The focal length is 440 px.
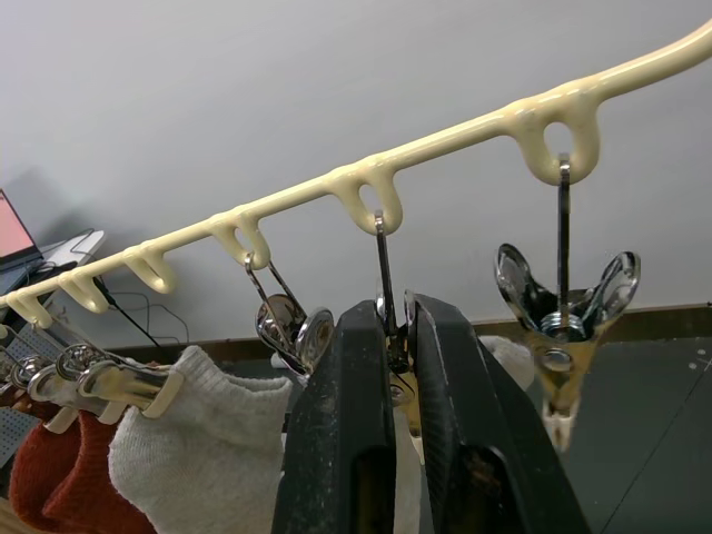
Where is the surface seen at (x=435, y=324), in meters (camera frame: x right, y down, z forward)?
(0.015, 0.011, 0.084)

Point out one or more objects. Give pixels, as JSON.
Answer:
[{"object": "metal clip", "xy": [388, 334]}, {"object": "empty clip", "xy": [563, 334]}]

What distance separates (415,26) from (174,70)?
43.9 centimetres

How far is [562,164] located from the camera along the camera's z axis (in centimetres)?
10.4

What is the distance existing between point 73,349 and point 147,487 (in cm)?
5.5

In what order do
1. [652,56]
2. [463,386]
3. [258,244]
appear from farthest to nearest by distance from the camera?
[258,244] > [652,56] > [463,386]

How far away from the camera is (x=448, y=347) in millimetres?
76

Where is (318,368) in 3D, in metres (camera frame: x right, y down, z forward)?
(-0.007, 0.018, 0.074)

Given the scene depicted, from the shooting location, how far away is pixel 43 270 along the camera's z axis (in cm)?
90.7

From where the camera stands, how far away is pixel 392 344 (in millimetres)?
100

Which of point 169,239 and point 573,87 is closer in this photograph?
point 573,87

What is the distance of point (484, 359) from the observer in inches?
2.91

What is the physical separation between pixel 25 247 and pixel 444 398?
3.843 ft

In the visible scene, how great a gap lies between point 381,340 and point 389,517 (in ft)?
0.092

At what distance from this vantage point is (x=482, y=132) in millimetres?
105

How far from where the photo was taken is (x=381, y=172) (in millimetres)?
115

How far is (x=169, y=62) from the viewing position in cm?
78.1

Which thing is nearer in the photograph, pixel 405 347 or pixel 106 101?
pixel 405 347
